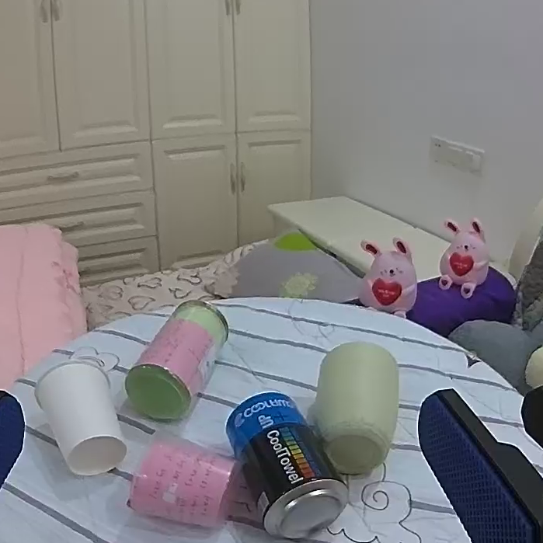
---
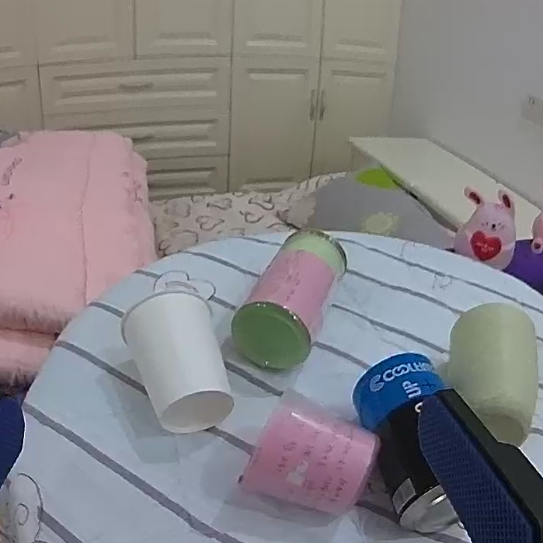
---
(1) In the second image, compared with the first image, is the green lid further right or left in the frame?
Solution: right
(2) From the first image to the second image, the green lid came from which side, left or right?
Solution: left
